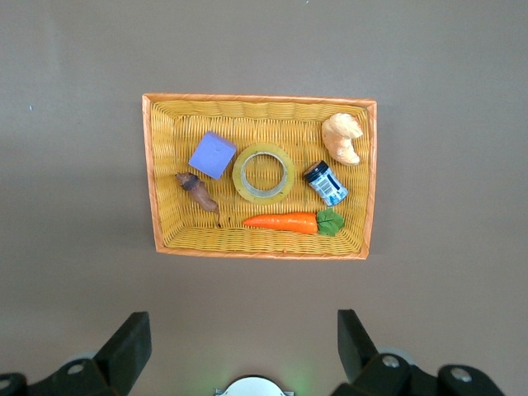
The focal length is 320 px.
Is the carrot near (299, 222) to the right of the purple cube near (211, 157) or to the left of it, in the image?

right

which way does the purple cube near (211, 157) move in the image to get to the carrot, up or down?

down

